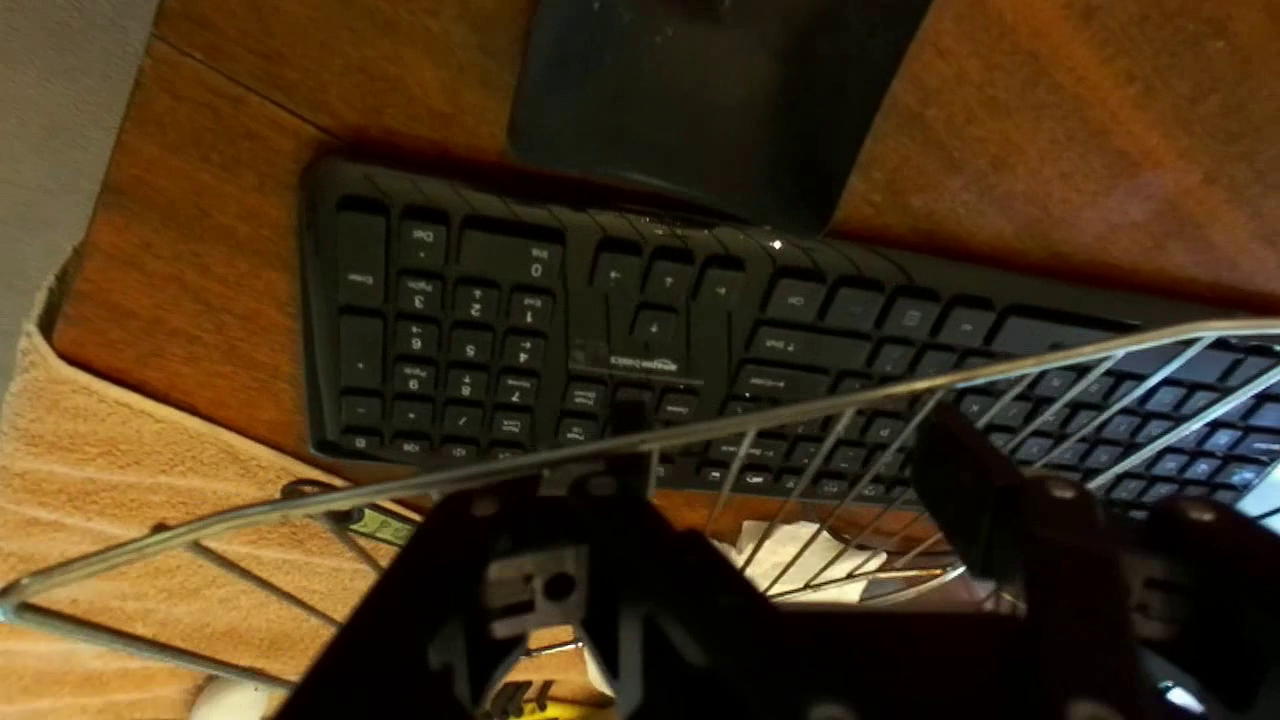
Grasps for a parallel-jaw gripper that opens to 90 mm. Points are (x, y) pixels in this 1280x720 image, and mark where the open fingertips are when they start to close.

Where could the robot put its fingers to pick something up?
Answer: [[923, 395], [950, 333]]

